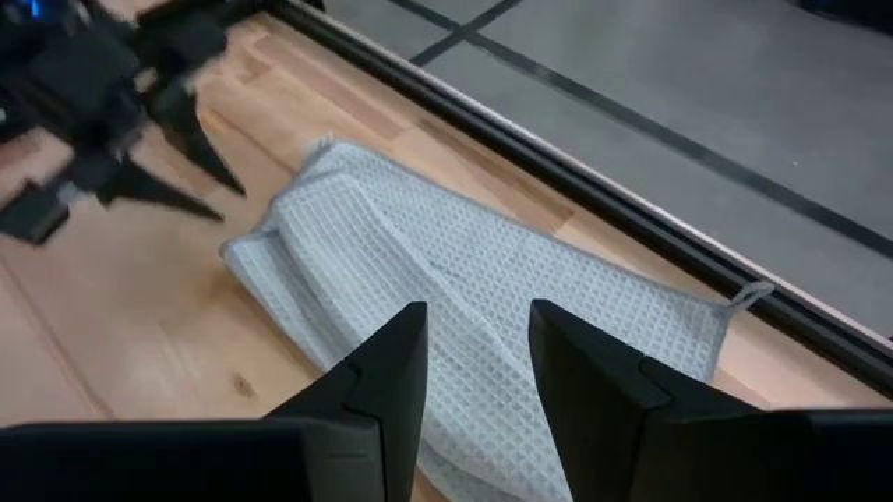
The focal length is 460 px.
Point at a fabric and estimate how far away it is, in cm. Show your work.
Pixel: (370, 241)
Edges: (427, 475), (512, 222)
Size in the image = √((512 − 427)² + (475 − 222)²) = 267 px
Actual size ≈ 19.4 cm
Depth = focal length × actual size / size in the image = 460 × 19.4 / 267 = 33.4 cm
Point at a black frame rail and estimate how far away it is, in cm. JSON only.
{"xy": [798, 318], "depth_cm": 30.2}
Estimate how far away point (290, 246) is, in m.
0.34
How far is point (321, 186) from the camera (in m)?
0.35
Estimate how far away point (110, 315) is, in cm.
33.3
